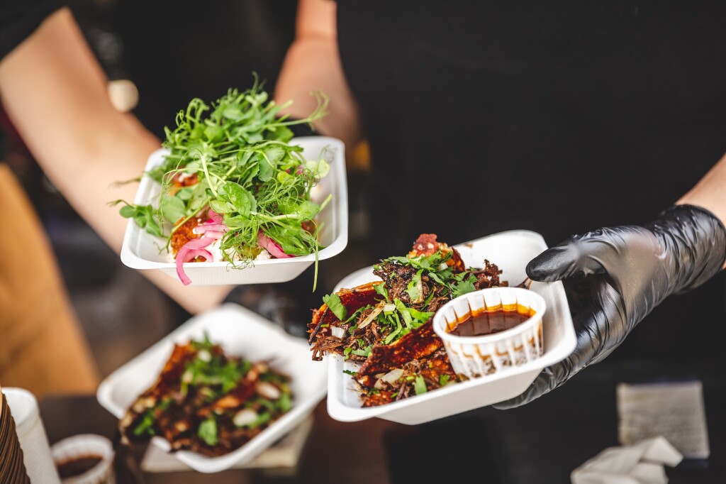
the disposable cup at 492,343 width across	2in
viewer distance to the disposable cup at 492,343	19in
Euclidean distance the disposable cup at 492,343 to the pickled red onion at 192,254	8in
